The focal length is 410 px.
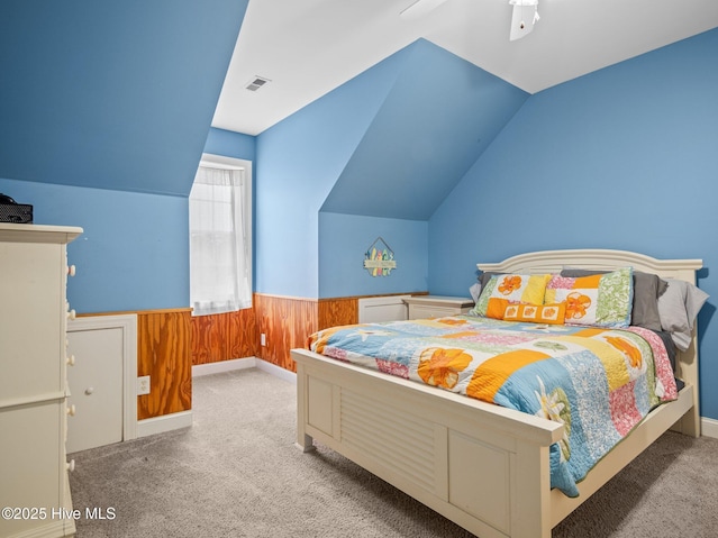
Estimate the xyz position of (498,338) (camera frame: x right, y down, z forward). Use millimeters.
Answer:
(709, 355, 2099)

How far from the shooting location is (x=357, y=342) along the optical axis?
2.13 meters

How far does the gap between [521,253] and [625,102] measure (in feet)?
4.36

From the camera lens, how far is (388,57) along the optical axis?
2830 millimetres

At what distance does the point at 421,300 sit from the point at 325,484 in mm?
2204

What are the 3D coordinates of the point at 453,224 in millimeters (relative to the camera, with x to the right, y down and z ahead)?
(949, -452, 4147)

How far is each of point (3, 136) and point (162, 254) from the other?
0.97 meters

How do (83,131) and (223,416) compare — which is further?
(223,416)

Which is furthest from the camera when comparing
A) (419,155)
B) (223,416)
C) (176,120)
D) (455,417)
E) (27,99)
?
(419,155)

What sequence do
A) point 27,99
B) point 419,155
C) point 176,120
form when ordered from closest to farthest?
point 27,99 → point 176,120 → point 419,155

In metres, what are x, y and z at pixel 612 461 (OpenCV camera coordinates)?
(1.04, 0.79, 1.69)

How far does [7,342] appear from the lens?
1450 mm

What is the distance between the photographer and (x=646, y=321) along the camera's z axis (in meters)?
2.44

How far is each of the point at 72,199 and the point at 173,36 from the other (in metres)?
1.11

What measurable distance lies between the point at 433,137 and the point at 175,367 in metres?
2.63

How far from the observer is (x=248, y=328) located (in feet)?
14.4

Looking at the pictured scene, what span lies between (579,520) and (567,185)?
8.03 feet

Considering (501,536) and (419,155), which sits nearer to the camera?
(501,536)

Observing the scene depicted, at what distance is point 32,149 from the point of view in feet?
7.05

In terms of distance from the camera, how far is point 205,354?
4.09 m

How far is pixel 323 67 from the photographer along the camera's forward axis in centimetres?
294

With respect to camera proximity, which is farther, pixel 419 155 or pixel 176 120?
pixel 419 155

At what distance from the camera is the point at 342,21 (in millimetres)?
2369
